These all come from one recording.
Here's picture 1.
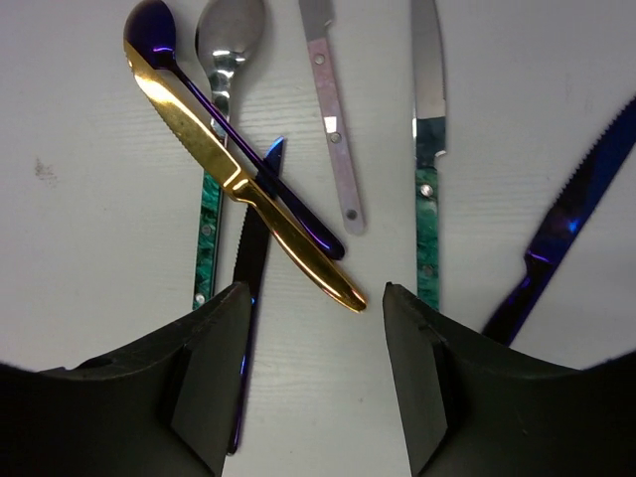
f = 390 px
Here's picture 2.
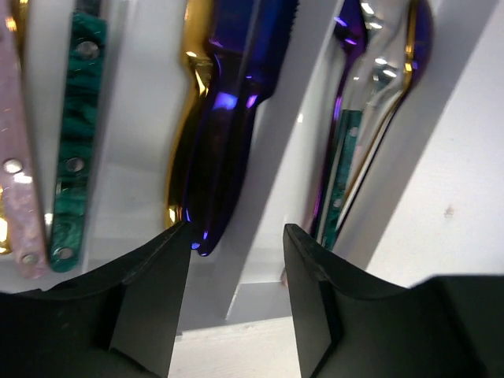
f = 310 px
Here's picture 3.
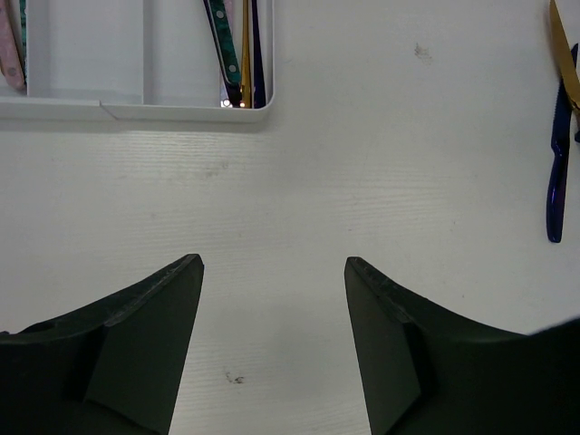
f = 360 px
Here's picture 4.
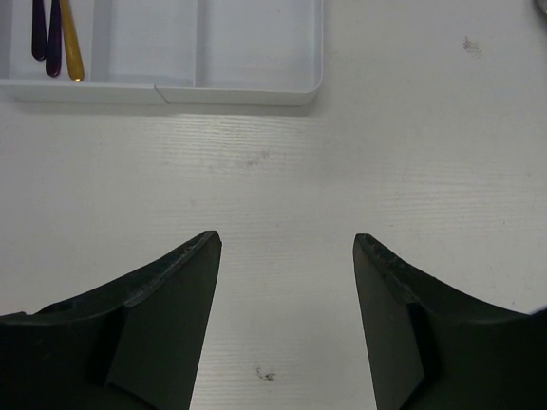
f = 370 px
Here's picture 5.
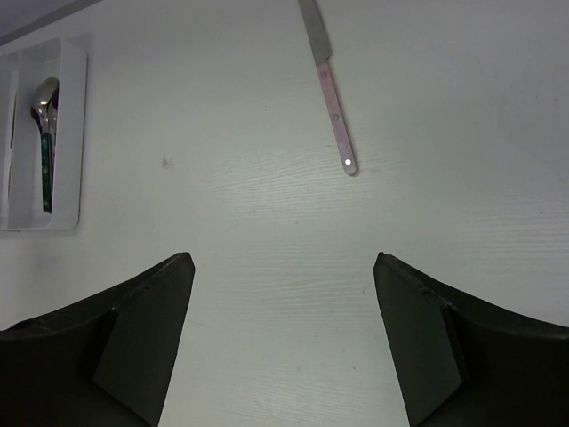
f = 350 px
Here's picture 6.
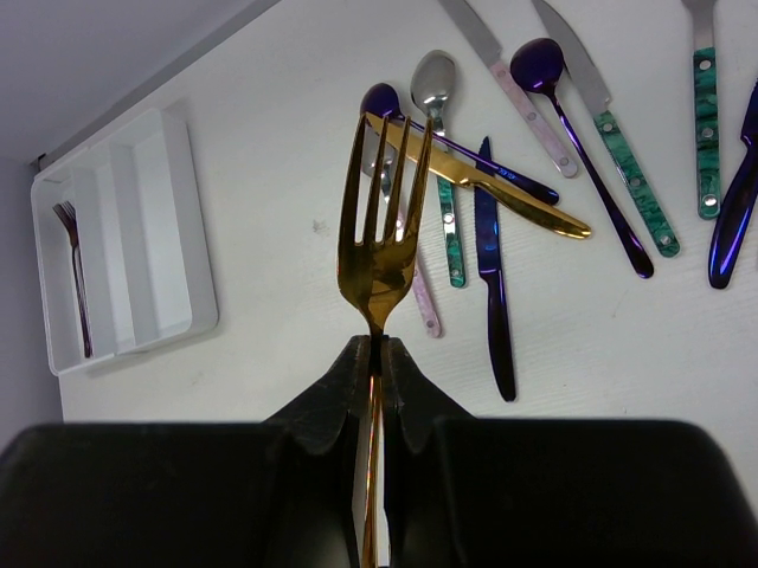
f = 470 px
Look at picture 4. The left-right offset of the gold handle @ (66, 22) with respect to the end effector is 0.193 meters left.
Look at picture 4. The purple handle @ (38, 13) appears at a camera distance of 0.310 meters.
